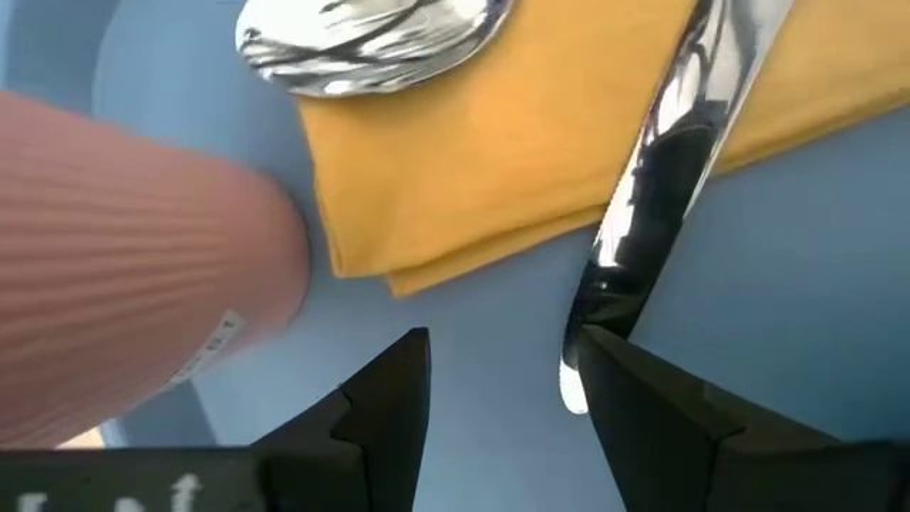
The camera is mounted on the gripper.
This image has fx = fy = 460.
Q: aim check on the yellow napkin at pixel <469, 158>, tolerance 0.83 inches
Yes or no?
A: No
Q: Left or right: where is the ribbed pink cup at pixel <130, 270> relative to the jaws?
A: Left
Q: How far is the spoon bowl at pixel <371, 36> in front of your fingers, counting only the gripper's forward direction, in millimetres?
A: 11 millimetres
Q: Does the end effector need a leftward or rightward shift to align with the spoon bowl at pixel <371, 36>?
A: Left
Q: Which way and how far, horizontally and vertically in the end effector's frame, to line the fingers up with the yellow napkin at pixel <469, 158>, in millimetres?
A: Left 8 millimetres and up 42 millimetres
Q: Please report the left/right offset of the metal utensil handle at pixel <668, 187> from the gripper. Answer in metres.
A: Right 0.032 metres
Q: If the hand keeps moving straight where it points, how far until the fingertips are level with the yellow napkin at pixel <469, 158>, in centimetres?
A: 0.7 centimetres
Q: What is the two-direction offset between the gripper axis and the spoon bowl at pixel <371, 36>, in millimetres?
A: Left 29 millimetres and up 67 millimetres
